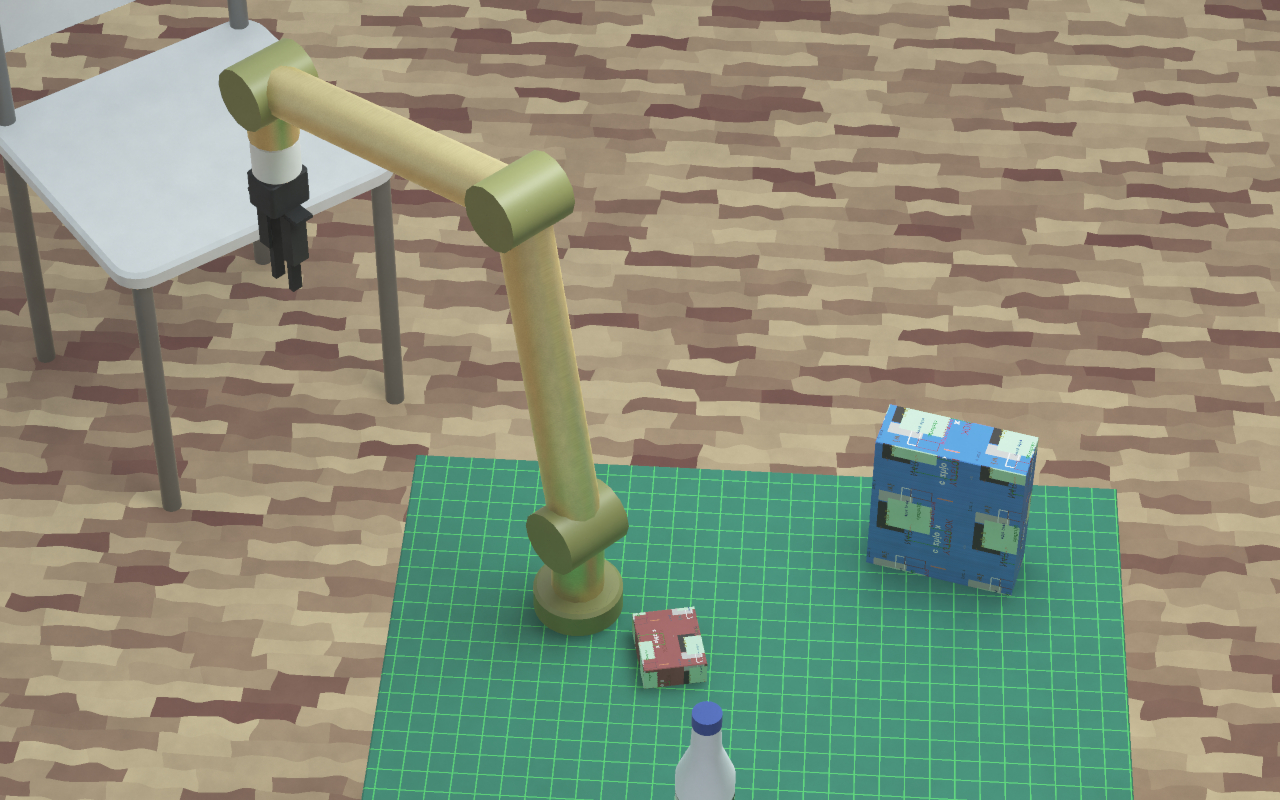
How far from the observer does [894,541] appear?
3.593 metres

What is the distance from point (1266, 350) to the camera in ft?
16.189

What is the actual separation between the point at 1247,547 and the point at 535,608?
145.6 centimetres

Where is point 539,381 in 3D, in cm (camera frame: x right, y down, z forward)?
(-10.3, -1.9, 335.0)

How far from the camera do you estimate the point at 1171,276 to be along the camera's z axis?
5.053 meters

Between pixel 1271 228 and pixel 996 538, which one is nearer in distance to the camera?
pixel 996 538

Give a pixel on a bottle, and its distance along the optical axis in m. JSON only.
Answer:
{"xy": [705, 759], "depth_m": 3.198}

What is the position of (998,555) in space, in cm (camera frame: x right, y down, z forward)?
(39.1, 17.0, 355.7)

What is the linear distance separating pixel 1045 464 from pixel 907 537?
1.216 m

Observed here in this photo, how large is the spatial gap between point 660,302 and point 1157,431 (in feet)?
2.568

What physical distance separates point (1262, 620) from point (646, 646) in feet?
4.438

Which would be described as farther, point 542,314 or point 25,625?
point 25,625

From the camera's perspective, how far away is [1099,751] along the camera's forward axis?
3.438m

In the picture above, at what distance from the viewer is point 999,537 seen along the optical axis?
3537 mm

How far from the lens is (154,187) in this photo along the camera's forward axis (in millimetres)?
4490

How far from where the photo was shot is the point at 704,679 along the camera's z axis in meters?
3.501

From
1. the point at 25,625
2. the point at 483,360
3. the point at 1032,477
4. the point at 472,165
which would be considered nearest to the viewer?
the point at 472,165

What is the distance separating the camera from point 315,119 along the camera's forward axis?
3.439 meters
